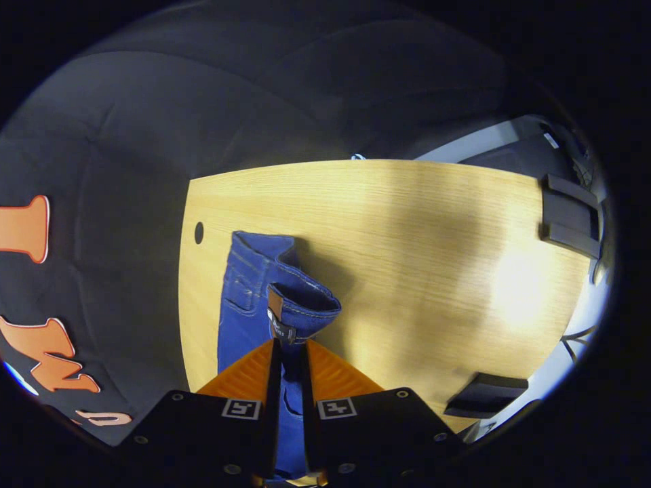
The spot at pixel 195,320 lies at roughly 0.46 m from the camera.
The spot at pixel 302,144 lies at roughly 0.65 m from the camera.
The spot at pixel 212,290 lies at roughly 0.40 m from the camera.
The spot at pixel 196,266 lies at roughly 0.45 m from the camera.
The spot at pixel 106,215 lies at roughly 0.32 m from the camera.
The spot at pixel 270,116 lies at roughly 0.51 m from the camera.
